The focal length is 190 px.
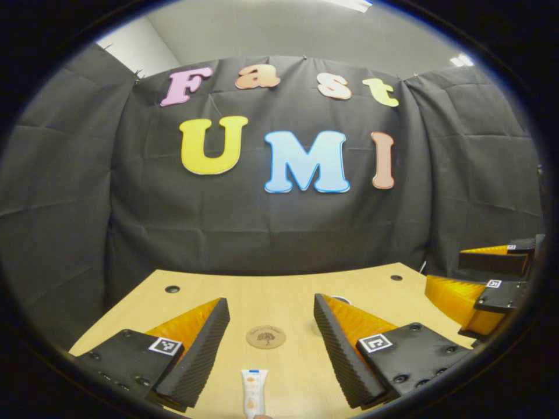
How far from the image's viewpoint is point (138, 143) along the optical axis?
0.73m

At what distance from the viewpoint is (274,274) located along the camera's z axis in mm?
797

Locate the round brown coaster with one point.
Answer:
(265, 336)

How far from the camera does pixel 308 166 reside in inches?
31.71

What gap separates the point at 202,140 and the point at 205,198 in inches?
12.39

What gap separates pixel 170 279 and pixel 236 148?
69.2 cm

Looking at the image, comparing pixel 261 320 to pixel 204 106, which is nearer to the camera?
pixel 261 320

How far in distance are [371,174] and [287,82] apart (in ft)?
2.36

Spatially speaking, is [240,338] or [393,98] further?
[393,98]

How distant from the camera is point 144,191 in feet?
2.43

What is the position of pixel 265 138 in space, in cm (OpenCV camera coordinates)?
(-5.9, -36.5, 79.0)

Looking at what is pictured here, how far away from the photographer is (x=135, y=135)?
2.385 feet

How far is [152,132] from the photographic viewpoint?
73.8 centimetres

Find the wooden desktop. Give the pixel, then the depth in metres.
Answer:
(282,294), 0.577 metres

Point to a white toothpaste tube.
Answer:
(254, 398)

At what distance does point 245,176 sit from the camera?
78.5 cm

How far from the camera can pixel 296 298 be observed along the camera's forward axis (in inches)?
21.60

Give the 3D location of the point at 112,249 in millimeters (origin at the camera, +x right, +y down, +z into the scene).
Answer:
(-947, 250, 716)

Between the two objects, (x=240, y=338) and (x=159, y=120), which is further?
(x=159, y=120)

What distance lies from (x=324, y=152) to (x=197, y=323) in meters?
0.86
